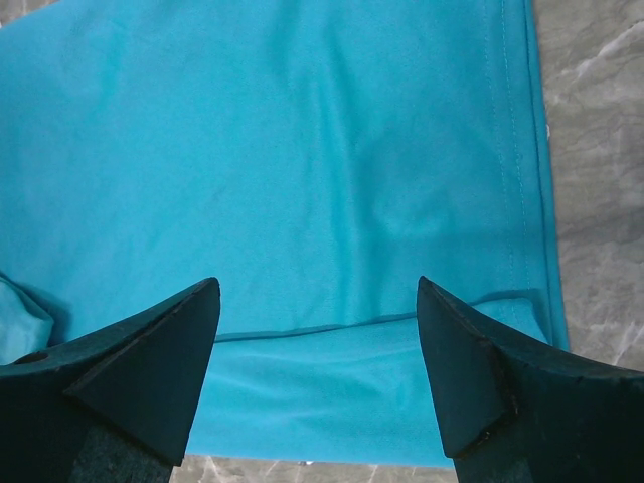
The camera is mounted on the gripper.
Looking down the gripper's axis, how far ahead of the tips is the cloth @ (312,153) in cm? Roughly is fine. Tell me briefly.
Roughly 10 cm.
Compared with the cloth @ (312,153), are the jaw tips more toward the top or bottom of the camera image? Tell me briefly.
The jaw tips are nearer the bottom of the camera image than the cloth @ (312,153).
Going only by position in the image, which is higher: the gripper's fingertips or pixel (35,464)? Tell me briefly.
The gripper's fingertips are higher in the image.
